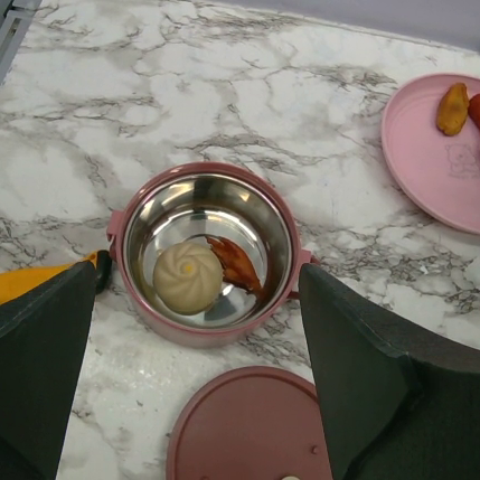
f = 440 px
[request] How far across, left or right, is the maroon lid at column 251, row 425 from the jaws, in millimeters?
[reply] right by 34
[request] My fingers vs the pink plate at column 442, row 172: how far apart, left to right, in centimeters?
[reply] right by 24.8
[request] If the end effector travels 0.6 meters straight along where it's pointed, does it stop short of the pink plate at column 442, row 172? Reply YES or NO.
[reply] NO
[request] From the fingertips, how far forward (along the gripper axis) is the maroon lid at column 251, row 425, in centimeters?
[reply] 1.5
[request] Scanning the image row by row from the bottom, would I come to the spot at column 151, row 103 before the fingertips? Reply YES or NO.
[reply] NO
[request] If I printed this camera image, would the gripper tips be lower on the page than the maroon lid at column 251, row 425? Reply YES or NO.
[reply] NO
